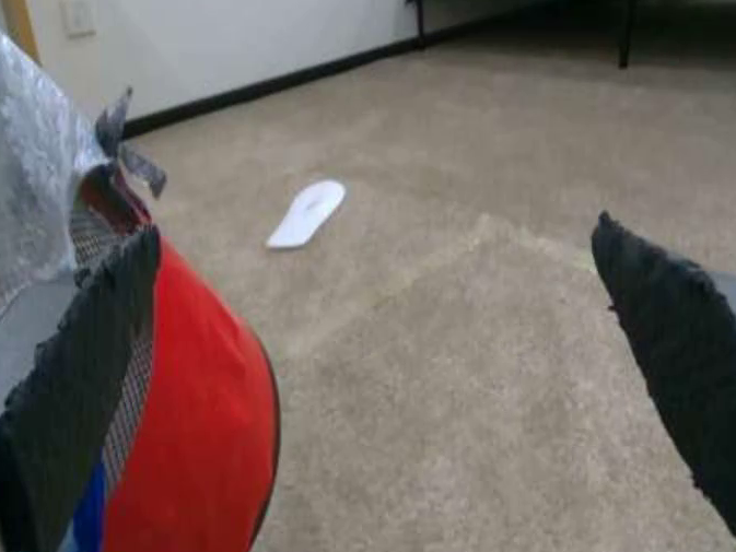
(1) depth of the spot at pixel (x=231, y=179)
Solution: Approximately 53.2 inches
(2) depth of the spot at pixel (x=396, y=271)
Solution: Approximately 34.5 inches
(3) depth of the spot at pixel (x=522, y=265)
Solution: Approximately 33.3 inches
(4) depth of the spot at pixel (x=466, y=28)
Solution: Approximately 105.5 inches
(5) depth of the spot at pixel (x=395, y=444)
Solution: Approximately 22.8 inches
